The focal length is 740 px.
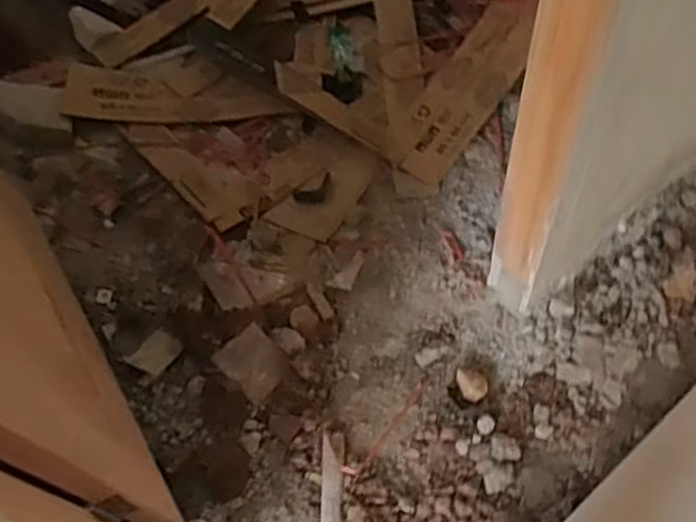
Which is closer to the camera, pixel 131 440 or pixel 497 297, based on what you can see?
pixel 131 440

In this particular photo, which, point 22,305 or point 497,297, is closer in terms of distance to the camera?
point 22,305

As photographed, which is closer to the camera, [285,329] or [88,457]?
[88,457]

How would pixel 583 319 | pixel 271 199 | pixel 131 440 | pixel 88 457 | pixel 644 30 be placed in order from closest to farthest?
pixel 644 30
pixel 88 457
pixel 131 440
pixel 583 319
pixel 271 199

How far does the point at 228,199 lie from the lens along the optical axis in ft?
5.36

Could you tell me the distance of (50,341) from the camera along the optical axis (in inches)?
45.99

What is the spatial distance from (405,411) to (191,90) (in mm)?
867

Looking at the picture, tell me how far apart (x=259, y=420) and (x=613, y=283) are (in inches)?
29.64

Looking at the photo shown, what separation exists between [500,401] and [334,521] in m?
0.38

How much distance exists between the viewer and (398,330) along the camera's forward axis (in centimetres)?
149.3

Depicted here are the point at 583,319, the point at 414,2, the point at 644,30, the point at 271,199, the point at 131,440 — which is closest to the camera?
the point at 644,30

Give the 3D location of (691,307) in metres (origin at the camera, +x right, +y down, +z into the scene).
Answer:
(0.692, 0.093, 1.413)

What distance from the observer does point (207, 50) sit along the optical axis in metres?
1.79

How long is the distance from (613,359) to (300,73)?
949mm

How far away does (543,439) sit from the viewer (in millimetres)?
1349

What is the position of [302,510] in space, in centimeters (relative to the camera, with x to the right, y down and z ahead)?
(-8.1, 45.9, 135.0)

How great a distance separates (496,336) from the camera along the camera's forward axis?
144.3 cm

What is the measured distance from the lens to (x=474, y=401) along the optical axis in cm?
139.3

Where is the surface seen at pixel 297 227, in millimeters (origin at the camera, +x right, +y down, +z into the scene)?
(-102, -67, 1632)

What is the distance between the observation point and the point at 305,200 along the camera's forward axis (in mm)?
1667

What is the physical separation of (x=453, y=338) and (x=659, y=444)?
45.3cm

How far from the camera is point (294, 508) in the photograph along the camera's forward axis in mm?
1355

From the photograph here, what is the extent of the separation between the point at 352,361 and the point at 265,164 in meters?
0.50
